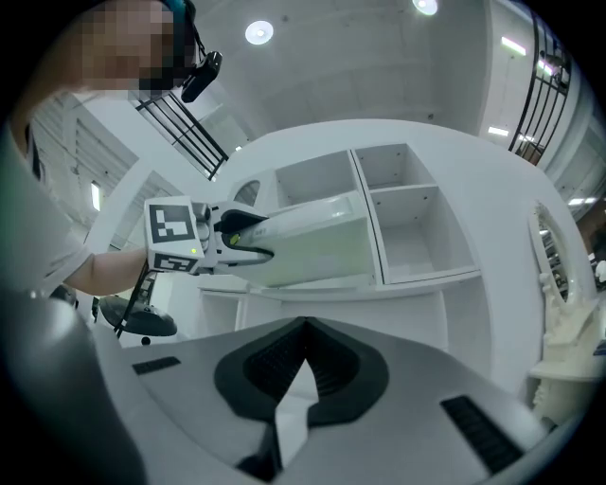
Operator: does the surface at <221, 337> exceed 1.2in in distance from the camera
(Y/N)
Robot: Y
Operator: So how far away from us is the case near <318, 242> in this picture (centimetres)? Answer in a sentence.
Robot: From where the picture was taken, the case near <318, 242> is about 22.7cm away.
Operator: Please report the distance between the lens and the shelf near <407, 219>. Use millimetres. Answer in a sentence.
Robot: The depth of the shelf near <407, 219> is 548mm.
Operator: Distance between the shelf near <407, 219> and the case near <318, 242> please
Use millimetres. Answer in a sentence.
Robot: The segment joining the shelf near <407, 219> and the case near <318, 242> has a length of 548mm.
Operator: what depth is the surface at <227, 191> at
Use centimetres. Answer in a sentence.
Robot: The estimated depth of the surface at <227, 191> from the camera is 145.2cm.
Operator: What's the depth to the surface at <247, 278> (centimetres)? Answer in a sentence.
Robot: The surface at <247, 278> is at a depth of 33.0cm.
